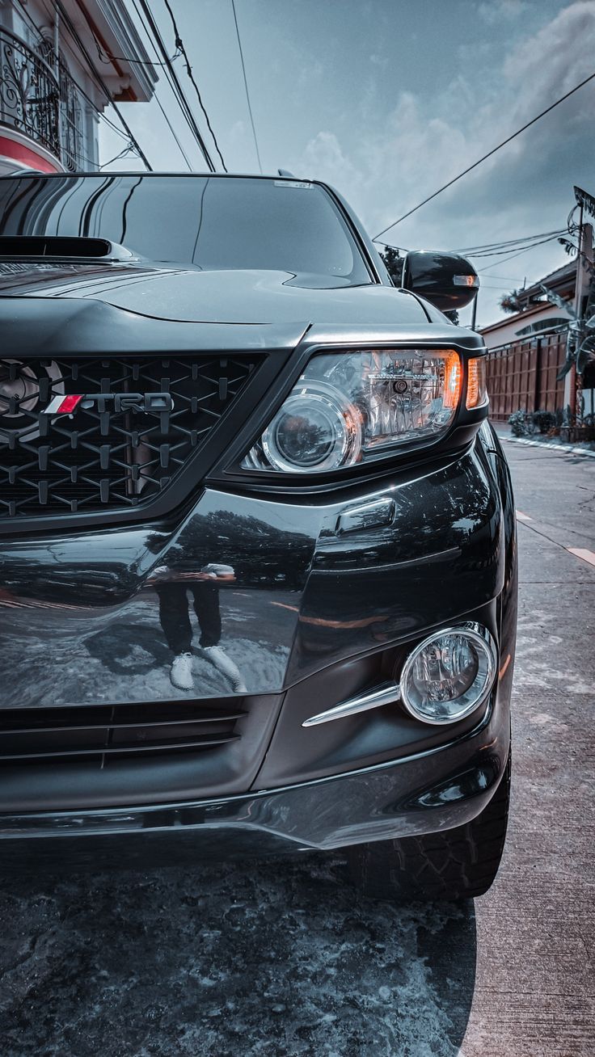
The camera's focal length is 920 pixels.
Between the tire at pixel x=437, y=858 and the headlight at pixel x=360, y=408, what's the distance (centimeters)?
89.5 cm

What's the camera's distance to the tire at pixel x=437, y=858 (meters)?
1.809 m

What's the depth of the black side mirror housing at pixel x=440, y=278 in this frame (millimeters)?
2680 mm

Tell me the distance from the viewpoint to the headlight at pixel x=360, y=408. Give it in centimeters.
163.4 cm

